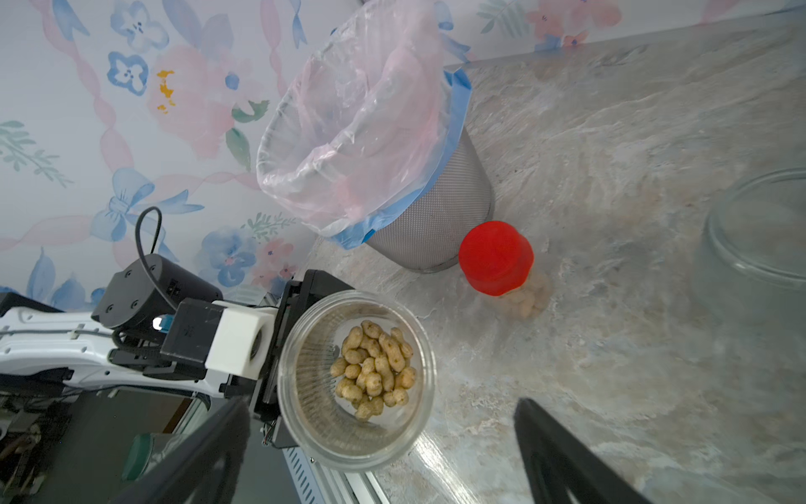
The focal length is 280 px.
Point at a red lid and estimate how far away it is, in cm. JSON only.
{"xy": [496, 256], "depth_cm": 28.4}
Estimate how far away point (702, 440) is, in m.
0.240
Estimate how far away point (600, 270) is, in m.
0.335
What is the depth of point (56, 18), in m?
0.438
